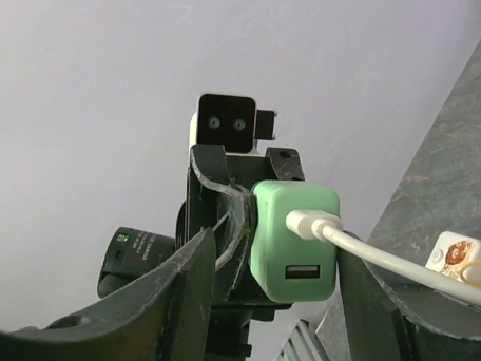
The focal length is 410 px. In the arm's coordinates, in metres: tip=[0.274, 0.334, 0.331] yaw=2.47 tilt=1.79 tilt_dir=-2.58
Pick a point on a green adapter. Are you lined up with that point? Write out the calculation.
Green adapter: at (292, 238)
Spot straight below the gripper: (277, 239)
Gap right in the picture: about 0.007 m
Gap up in the picture: about -0.007 m
Picture right, in the arm's axes = (cos(yaw), sin(yaw)) = (cos(2.47), sin(2.47)) = (-0.783, 0.622)
Picture up, in the arm's axes = (-sin(yaw), cos(yaw)) = (-0.622, -0.783)
Move = gap right * picture right + gap up * picture up = 0.007 * (-0.783, 0.622) + (-0.007) * (-0.622, -0.783) = (-0.001, 0.010) m
New position = tip + move = (0.274, 0.334) + (-0.001, 0.010) = (0.273, 0.344) m
Length of the move = sqrt((-0.001)^2 + 0.010^2) = 0.010 m
Lined up (within 0.02 m)? 0.010 < 0.02, so yes
